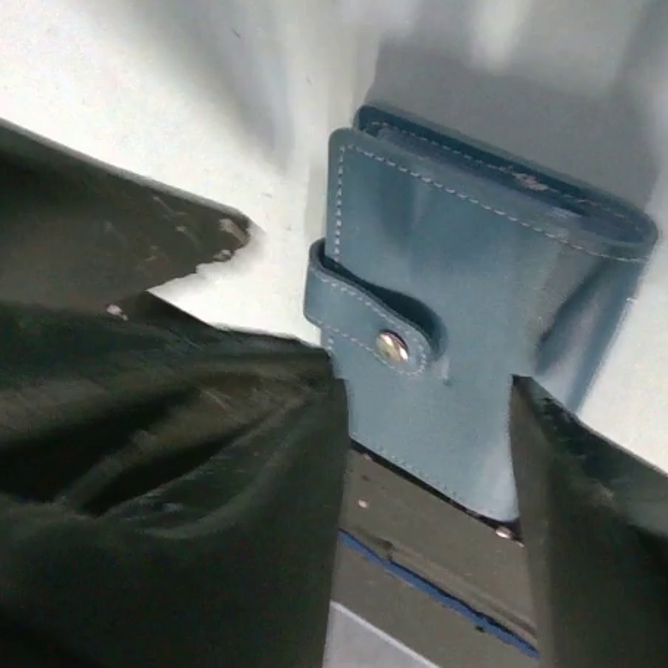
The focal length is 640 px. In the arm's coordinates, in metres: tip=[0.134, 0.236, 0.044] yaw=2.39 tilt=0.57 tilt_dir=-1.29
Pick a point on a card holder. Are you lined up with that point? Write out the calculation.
Card holder: at (478, 256)
Spot straight below the gripper: (458, 354)
Error right in the image ≈ 0.005 m
Error up in the image ≈ 0.030 m
Image right, in the arm's axes = (cos(yaw), sin(yaw)) = (cos(2.39), sin(2.39)) = (-0.731, 0.683)
Image up, in the arm's axes = (-sin(yaw), cos(yaw)) = (-0.683, -0.731)
Move = error right · image right + error up · image up = 0.005 · (-0.731, 0.683) + 0.030 · (-0.683, -0.731) = (-0.024, -0.019) m
Target = tip + move = (0.134, 0.236) + (-0.024, -0.019) = (0.110, 0.217) m
Length of the move = √((-0.024)² + (-0.019)²) = 0.031 m
Lined up (within 0.02 m)? 0.031 ≥ 0.02, so no
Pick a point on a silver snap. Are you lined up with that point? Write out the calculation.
Silver snap: at (392, 350)
Spot straight below the gripper: (458, 354)
Error right in the image ≈ -0.018 m
Error up in the image ≈ -0.003 m
Image right, in the arm's axes = (cos(yaw), sin(yaw)) = (cos(2.39), sin(2.39)) = (-0.731, 0.683)
Image up, in the arm's axes = (-sin(yaw), cos(yaw)) = (-0.683, -0.731)
Move = error right · image right + error up · image up = -0.018 · (-0.731, 0.683) + (-0.003) · (-0.683, -0.731) = (0.015, -0.010) m
Target = tip + move = (0.134, 0.236) + (0.015, -0.010) = (0.149, 0.226) m
Length of the move = √(0.015² + (-0.010)²) = 0.018 m
Lined up (within 0.02 m)? 0.018 < 0.02, so yes
